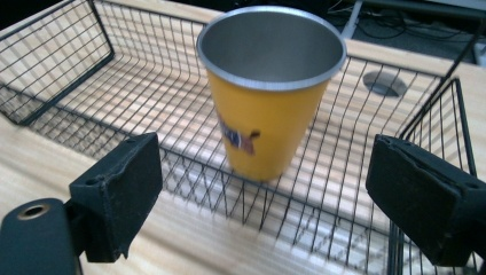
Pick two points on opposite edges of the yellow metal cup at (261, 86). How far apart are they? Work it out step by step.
True span: about 7.9 cm
Edge pixels: (197, 51), (314, 115)
Apparent span = sqrt((314 - 197)^2 + (115 - 51)^2) = 133 px
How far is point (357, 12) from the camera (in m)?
1.501
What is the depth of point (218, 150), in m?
0.236
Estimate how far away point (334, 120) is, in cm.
25.8
